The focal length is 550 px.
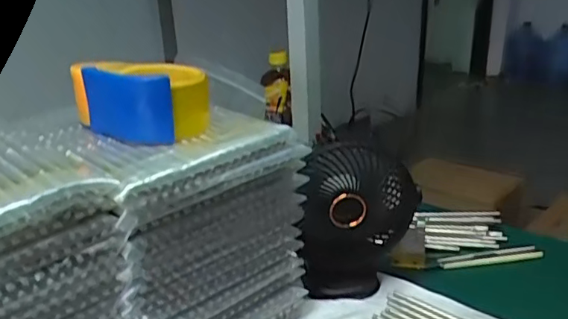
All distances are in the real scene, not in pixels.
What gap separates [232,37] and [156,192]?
681 mm

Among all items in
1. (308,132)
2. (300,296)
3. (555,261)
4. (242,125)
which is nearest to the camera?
(242,125)

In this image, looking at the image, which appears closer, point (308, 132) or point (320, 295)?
point (320, 295)

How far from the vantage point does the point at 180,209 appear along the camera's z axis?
45.2 centimetres

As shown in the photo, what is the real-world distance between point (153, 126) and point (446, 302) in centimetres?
36.3

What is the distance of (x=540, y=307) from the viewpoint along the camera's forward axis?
2.140 ft

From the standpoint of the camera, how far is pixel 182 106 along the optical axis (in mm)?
494

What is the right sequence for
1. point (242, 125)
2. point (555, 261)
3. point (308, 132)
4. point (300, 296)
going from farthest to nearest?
point (308, 132)
point (555, 261)
point (300, 296)
point (242, 125)

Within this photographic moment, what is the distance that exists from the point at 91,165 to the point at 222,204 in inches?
4.56

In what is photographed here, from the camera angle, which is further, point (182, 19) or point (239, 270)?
point (182, 19)

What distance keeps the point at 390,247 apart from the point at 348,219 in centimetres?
12.0

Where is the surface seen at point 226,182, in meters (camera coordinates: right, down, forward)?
(-0.048, 0.019, 0.462)

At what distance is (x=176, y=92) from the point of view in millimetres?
482

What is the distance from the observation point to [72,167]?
0.434m

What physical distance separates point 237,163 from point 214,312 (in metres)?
0.143

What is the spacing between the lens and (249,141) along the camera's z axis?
490 millimetres

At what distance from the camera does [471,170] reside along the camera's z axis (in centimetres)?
160.6

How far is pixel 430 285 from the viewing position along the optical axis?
0.646 meters

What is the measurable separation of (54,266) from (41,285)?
0.016 metres

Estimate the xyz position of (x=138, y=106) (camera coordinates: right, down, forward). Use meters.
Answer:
(-0.132, -0.048, 0.499)

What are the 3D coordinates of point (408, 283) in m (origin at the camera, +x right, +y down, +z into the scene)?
(0.145, 0.144, 0.639)

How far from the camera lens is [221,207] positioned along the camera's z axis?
0.489m
